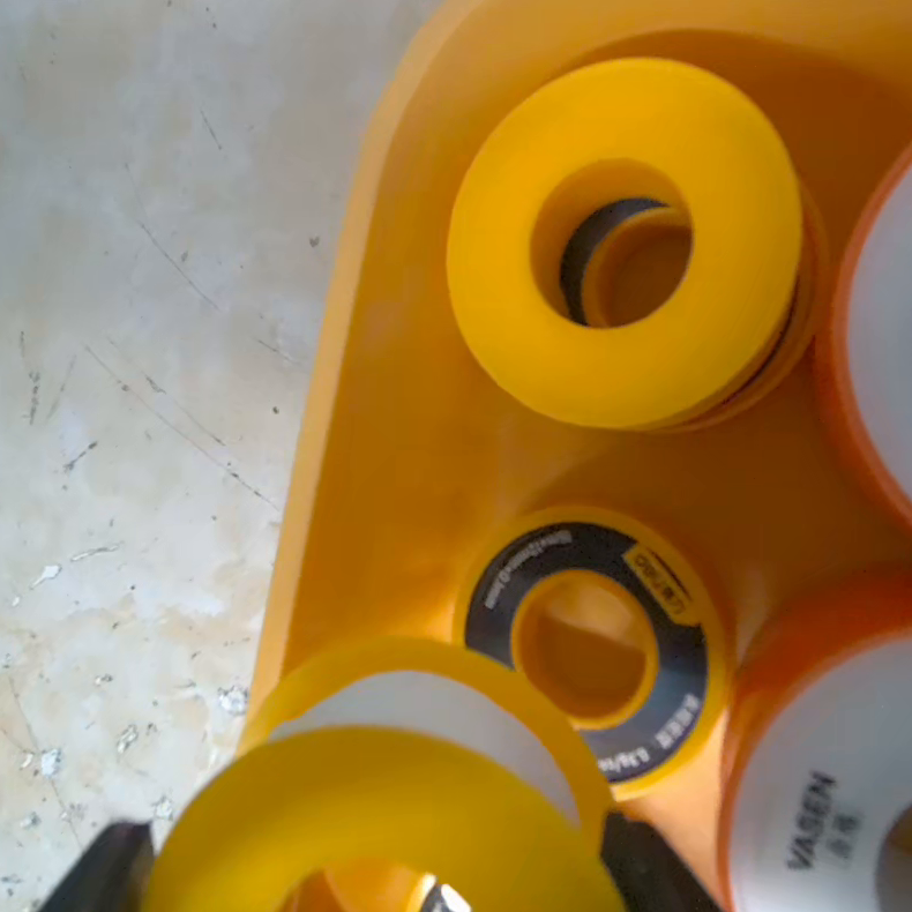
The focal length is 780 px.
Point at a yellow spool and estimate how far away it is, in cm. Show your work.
Position in the image: (633, 131)
Opposite edges: (447, 243), (805, 243)
Size in pixels = 805 - 447 = 358 px
True size ≈ 5.6 cm
Depth = focal length * true size / size in pixels = 780 * 5.6 / 358 = 12.2 cm
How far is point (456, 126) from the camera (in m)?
0.137
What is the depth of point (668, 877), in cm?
8.0
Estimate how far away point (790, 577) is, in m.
0.153
